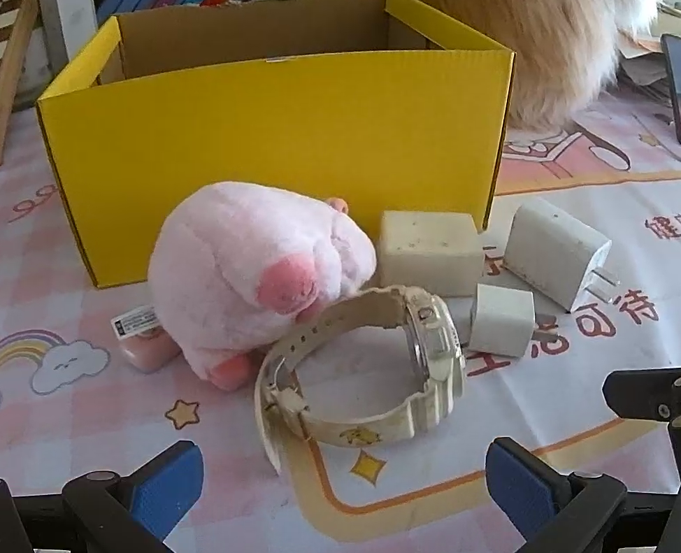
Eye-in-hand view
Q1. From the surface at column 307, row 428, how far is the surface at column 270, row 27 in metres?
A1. Close to 0.333m.

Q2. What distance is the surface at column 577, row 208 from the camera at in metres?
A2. About 0.348m from the camera.

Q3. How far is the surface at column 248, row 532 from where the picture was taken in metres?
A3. Its depth is about 0.176m.

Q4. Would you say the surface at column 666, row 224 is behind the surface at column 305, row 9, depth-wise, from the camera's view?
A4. No

